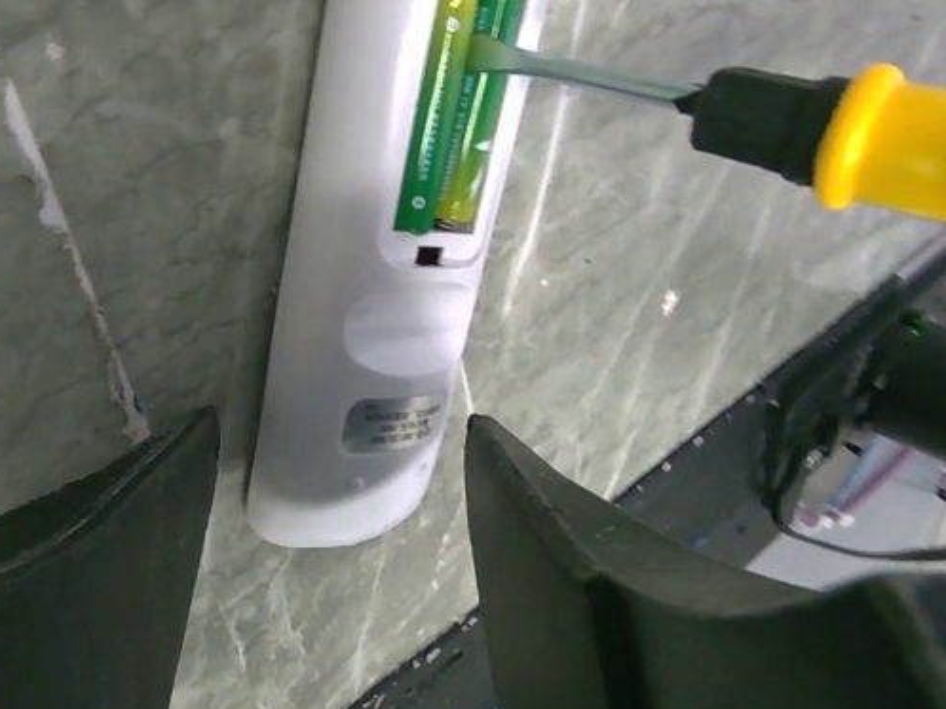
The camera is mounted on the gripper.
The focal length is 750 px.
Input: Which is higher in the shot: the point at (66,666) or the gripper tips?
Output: the gripper tips
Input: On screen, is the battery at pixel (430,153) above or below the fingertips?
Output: above
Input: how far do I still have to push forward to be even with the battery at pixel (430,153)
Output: 32 millimetres
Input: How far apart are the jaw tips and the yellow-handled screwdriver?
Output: 101 millimetres
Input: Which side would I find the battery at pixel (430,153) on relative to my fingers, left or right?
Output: right
